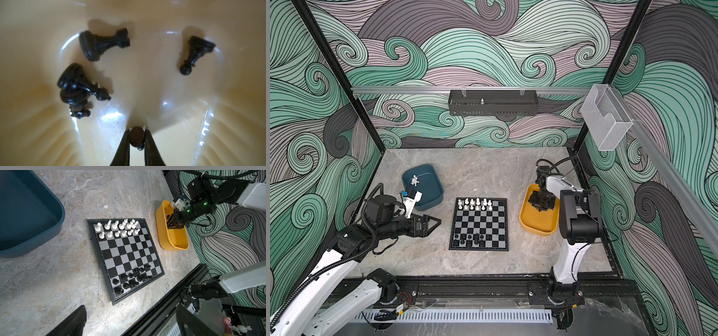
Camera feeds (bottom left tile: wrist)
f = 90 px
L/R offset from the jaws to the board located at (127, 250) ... Left: 1.0 centimetres
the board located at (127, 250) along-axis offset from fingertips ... 24.2 centimetres
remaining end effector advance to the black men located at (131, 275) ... 18.9 centimetres
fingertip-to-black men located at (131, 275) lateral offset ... Right: 0.5 centimetres
